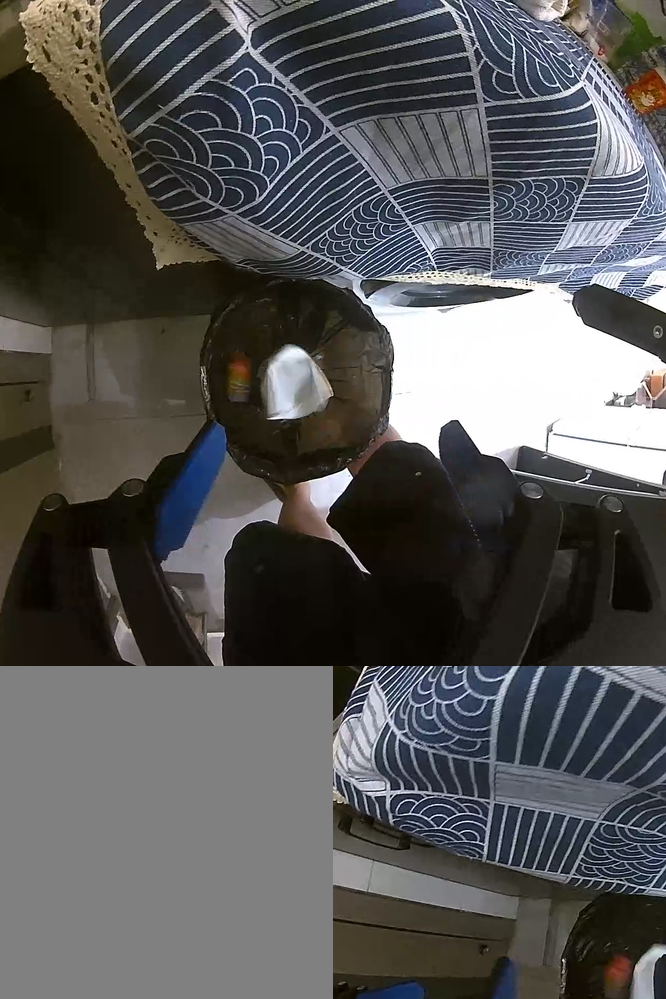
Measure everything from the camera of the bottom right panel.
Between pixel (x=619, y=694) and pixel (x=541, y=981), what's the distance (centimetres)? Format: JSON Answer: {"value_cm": 109.0}
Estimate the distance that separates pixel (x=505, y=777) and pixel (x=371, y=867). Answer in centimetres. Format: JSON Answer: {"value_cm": 73.1}
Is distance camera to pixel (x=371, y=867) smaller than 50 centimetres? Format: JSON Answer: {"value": false}
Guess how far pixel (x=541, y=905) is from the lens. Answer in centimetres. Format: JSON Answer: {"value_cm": 113.8}
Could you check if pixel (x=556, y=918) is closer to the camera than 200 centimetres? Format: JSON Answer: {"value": true}
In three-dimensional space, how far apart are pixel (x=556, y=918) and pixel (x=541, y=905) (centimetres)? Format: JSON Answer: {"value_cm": 7.5}
